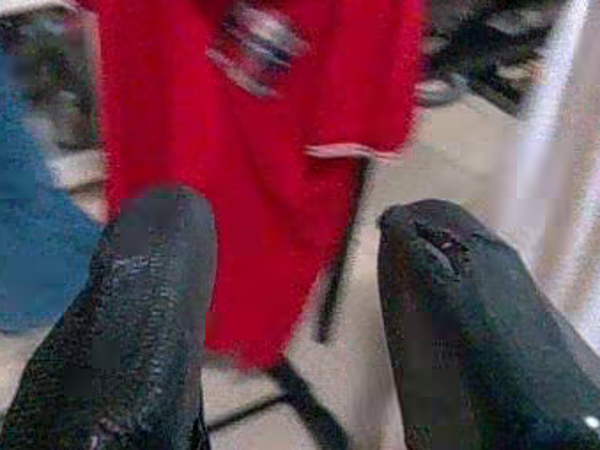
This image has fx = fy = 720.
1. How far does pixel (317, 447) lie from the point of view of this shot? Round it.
101 centimetres
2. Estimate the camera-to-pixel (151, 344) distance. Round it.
7 centimetres
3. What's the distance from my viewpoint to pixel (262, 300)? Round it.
90 centimetres
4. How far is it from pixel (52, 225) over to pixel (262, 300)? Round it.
41 centimetres
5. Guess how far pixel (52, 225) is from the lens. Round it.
53 centimetres
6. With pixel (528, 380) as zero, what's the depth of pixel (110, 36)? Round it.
63 centimetres
